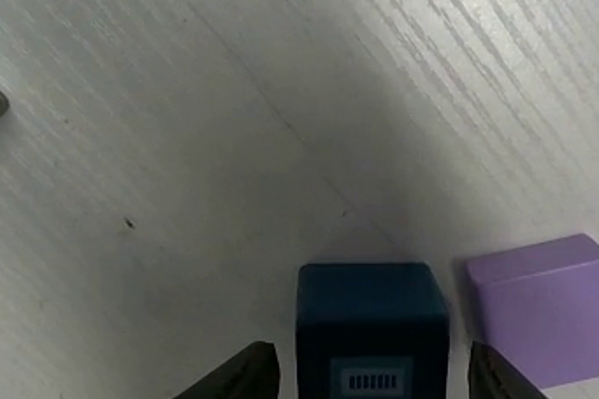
When the dark blue cube seen at (371,352) is pulled away from the purple block seen at (545,311), which side of the dark blue cube seen at (371,352) goes first, right or left? Left.
Sharing only one half of the picture, left or right, which half would mostly show the purple block seen at (545,311)? Right.
